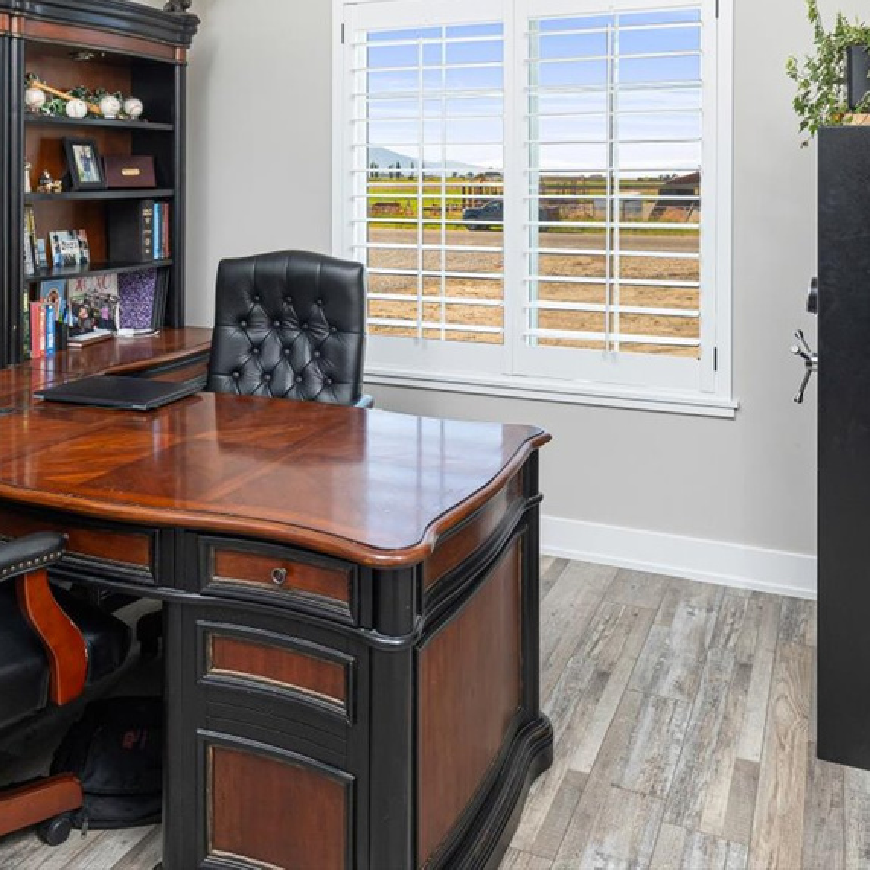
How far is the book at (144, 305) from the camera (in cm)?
443.0
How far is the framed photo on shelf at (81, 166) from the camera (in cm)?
402.0
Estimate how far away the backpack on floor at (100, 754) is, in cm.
241.2
